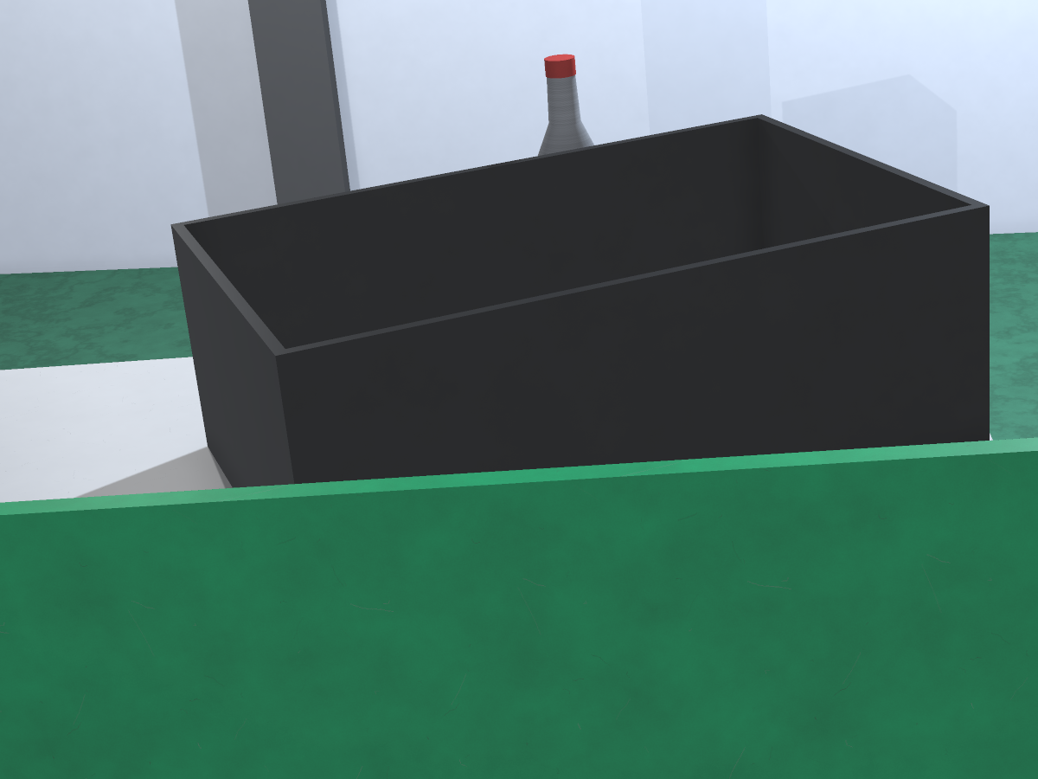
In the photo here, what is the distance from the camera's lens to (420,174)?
4.252 metres

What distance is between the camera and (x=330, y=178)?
4.211 metres

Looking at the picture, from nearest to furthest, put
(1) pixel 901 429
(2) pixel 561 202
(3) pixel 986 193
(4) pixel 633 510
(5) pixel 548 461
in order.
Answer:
1. (4) pixel 633 510
2. (5) pixel 548 461
3. (1) pixel 901 429
4. (2) pixel 561 202
5. (3) pixel 986 193

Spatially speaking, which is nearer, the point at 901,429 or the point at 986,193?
the point at 901,429

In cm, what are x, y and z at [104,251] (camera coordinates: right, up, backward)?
(-97.2, 32.3, -444.5)

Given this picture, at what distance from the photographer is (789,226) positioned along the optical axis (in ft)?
6.141

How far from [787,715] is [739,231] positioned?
2.541 ft

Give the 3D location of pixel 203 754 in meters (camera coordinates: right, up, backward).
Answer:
(-0.213, -0.246, -1.279)

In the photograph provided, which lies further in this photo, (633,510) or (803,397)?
(803,397)

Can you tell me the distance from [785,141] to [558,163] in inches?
8.76

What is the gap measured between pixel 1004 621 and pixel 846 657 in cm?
10.3

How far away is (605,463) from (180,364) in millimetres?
684

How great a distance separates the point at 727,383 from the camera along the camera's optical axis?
59.49 inches

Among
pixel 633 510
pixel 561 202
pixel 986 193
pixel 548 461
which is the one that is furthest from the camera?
pixel 986 193

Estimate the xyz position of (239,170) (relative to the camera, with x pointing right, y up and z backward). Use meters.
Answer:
(-0.637, 0.497, -4.316)

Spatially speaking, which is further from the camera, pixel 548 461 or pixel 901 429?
pixel 901 429

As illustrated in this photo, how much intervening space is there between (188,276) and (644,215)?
0.465 meters

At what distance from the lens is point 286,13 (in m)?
4.079

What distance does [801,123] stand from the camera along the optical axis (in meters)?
4.074

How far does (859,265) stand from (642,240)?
1.305ft

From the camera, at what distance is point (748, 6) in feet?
12.315

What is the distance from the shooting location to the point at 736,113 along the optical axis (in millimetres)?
3835

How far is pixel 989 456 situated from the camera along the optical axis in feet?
3.833
